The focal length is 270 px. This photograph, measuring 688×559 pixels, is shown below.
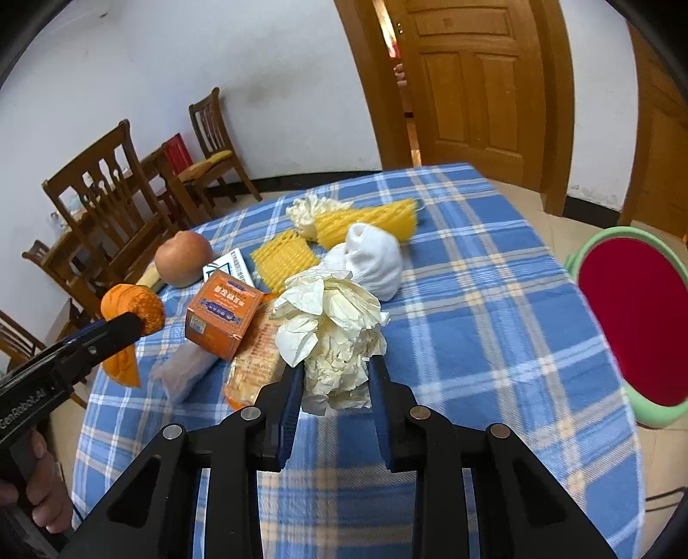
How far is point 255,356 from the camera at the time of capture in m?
0.179

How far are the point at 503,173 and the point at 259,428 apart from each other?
1.637 metres

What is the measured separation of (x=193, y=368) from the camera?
0.185m

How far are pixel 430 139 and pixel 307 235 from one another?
1514 mm

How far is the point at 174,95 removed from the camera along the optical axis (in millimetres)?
1348

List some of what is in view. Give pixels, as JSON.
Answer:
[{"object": "bin", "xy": [628, 318]}]

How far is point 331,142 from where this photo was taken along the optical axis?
1.338 metres

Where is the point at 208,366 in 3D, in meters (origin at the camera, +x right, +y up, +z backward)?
(-0.108, -0.060, -0.198)

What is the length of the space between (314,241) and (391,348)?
0.153 meters

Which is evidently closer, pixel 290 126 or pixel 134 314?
pixel 134 314

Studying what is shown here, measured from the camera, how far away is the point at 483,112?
1.006 m

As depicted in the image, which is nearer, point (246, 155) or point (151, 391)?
point (151, 391)

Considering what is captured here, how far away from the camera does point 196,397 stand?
7.49 inches

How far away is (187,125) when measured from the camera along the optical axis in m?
1.565

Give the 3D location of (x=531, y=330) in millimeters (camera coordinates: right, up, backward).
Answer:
(139, -26, -154)

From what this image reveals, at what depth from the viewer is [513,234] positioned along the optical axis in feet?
0.718

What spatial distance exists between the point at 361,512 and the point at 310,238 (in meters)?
0.250
